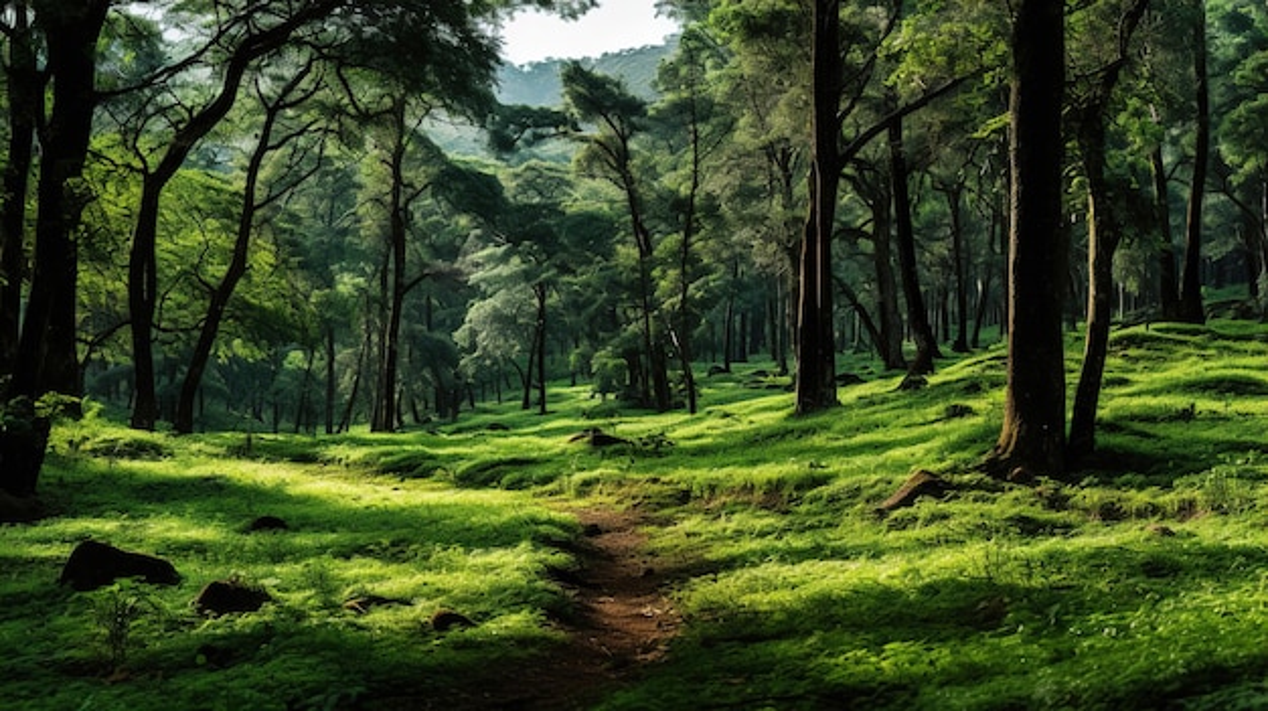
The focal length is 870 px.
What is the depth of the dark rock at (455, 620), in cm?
754.3
